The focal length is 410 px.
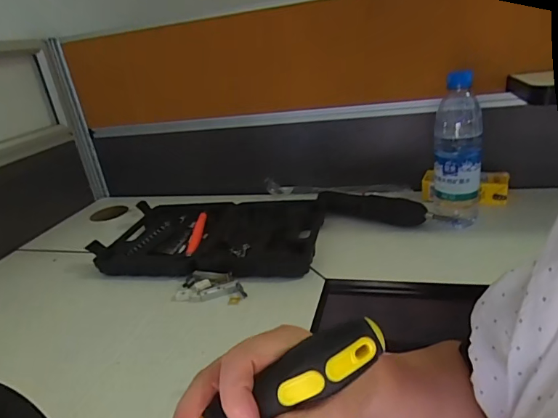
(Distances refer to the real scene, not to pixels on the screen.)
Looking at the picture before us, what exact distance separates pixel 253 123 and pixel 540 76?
48.1 cm

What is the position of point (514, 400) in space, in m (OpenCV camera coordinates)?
(0.164, 0.134, 0.287)

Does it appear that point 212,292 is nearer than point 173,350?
No

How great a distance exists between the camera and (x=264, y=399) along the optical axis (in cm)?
21.0

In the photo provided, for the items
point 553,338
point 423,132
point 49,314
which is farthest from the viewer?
point 423,132

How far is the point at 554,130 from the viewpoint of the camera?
65.9cm

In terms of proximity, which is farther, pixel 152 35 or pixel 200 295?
pixel 152 35

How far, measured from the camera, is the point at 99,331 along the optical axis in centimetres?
51.1

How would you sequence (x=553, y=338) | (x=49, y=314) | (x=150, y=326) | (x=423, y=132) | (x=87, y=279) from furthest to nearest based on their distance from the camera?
1. (x=423, y=132)
2. (x=87, y=279)
3. (x=49, y=314)
4. (x=150, y=326)
5. (x=553, y=338)

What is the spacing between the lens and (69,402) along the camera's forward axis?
0.427 m

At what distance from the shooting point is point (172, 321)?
500 mm

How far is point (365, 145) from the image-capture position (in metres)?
0.751

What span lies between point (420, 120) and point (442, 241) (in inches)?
8.78

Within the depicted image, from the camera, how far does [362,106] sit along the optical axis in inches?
27.96

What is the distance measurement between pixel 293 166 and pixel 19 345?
20.51 inches

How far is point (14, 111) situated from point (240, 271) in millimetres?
680

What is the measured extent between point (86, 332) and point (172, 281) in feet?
0.419

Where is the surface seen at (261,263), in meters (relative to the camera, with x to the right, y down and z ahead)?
(-0.024, 0.075, 0.561)

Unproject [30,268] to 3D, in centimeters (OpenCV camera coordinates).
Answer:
(-41.7, 9.9, 68.9)

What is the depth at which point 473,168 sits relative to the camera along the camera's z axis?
57.4cm

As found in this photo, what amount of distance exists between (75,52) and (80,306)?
578mm

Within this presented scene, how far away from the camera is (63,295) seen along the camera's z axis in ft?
1.973

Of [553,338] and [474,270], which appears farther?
[474,270]
